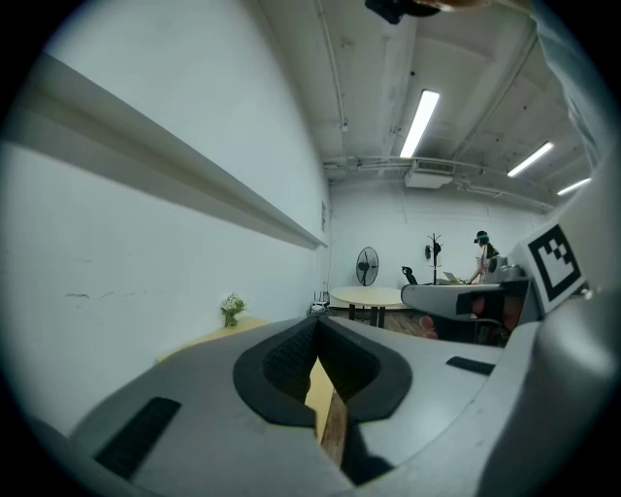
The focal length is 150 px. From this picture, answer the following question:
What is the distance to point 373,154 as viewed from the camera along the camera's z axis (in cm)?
252.5

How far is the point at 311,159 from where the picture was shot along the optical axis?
1.871 m

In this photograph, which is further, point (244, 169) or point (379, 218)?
point (379, 218)

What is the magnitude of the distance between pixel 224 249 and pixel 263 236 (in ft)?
1.330

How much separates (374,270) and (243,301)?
2800 millimetres

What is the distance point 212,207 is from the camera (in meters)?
0.626

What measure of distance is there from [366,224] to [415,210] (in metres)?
1.334

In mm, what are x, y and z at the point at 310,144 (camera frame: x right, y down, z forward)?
(-6, -1471, 1834)

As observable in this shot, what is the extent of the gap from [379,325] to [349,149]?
296.8cm

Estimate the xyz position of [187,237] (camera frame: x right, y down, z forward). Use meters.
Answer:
(-0.520, -0.042, 0.509)

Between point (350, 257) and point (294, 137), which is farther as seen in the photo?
point (350, 257)

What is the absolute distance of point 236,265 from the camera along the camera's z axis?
0.811 m

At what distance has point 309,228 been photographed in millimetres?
1785

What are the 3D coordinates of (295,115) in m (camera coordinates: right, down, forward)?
(-0.164, -1.355, 1.206)

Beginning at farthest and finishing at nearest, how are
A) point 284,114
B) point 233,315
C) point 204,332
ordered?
1. point 284,114
2. point 233,315
3. point 204,332

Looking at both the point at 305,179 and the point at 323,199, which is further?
the point at 323,199

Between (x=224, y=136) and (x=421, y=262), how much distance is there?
386.1 cm

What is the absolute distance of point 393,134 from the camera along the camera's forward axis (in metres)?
1.887

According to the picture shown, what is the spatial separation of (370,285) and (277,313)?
2285 mm

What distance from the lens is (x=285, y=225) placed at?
1499mm

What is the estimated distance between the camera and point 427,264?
2.859 meters

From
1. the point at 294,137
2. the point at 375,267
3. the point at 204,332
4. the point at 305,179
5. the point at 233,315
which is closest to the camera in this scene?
the point at 204,332

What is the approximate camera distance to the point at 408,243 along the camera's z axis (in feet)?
9.952
